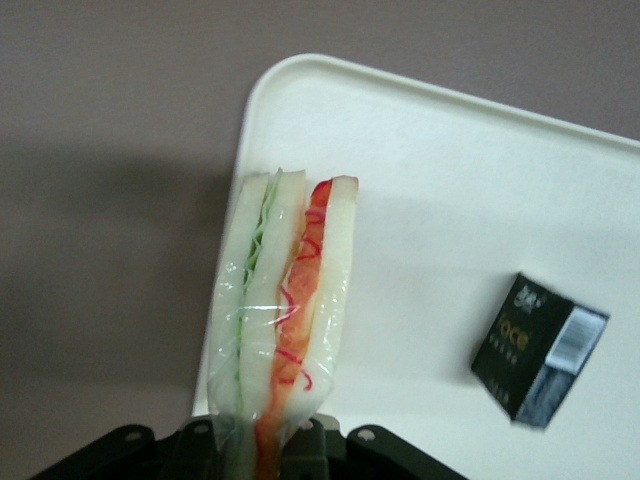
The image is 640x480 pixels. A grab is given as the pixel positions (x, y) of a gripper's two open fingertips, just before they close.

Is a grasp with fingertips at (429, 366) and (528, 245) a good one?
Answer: No

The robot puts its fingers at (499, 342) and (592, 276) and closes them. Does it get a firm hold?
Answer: No

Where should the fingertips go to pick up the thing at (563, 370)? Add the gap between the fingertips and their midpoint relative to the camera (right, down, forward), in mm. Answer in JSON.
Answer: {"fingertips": [[477, 400], [578, 286]], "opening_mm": 88, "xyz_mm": [119, 58, 225]}

